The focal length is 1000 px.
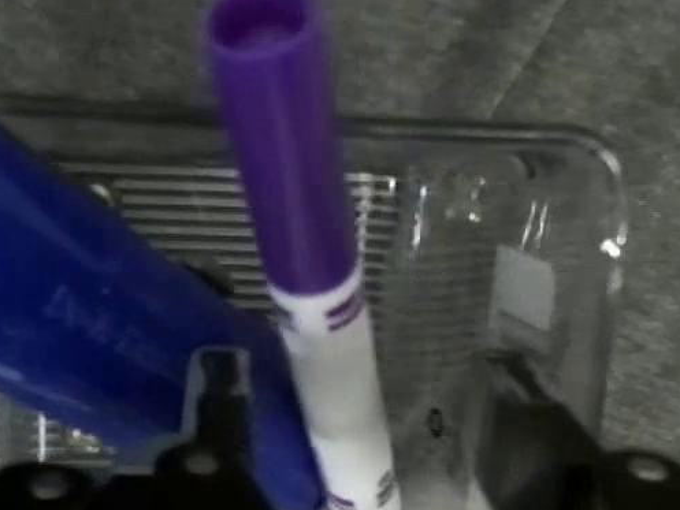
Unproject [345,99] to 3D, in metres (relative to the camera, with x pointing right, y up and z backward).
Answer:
(0.001, 0.033, -0.218)

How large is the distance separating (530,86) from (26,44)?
10.7cm

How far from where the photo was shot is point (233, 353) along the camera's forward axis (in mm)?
160

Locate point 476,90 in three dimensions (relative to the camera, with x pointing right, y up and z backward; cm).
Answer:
(2.8, 3.5, -22.4)

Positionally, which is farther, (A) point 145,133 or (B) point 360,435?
(A) point 145,133

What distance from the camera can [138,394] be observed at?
0.15 metres

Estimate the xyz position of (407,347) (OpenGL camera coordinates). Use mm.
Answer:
(15, -21, -230)

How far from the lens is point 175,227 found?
0.21 m

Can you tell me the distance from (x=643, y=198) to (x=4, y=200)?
0.16m

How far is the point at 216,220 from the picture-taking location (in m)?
0.21

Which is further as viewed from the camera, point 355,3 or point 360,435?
point 355,3

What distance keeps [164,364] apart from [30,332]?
27mm

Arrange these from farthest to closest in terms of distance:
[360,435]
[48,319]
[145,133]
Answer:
1. [145,133]
2. [360,435]
3. [48,319]

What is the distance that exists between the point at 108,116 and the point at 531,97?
9.1cm

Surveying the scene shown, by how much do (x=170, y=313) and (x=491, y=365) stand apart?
5.9 cm

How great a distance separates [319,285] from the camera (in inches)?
5.56

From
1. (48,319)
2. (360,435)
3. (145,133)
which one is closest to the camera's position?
(48,319)

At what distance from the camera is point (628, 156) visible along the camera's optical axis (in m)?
0.23

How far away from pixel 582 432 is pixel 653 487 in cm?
1.5

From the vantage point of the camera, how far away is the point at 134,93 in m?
0.21

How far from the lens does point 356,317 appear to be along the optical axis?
0.501 feet

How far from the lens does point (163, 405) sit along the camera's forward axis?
156mm
